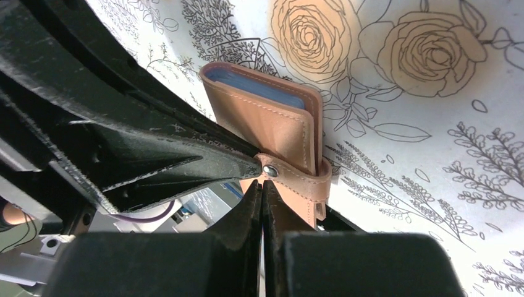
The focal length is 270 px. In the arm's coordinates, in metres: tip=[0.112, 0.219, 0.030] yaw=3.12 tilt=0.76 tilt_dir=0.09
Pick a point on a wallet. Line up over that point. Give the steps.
Wallet: pixel (266, 107)
Spot straight below the gripper: (295, 153)
Error right in the image ~ -0.009 m
Error up in the image ~ 0.044 m
Image right, in the arm's axes = (cos(yaw), sin(yaw)) = (cos(3.12), sin(3.12)) = (-1.000, 0.022)
Image up, in the arm's axes = (-sin(yaw), cos(yaw)) = (-0.022, -1.000)
Move = error right * image right + error up * image up = -0.009 * (-1.000, 0.022) + 0.044 * (-0.022, -1.000) = (0.008, -0.044) m
Target = tip + move = (0.112, 0.219) + (0.008, -0.044) = (0.120, 0.175) m
Distance to move = sqrt(0.008**2 + (-0.044)**2) = 0.045 m
Lined up already (within 0.02 m)? 0.045 >= 0.02, so no
